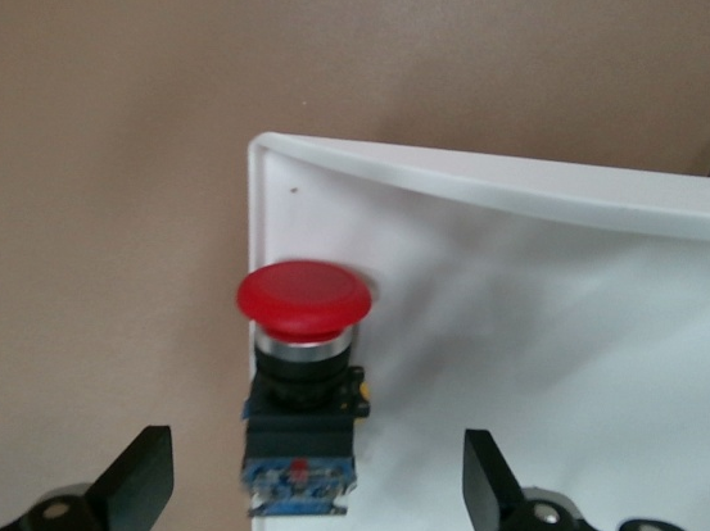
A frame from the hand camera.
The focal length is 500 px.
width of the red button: 4.5 cm.
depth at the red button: 16.5 cm.
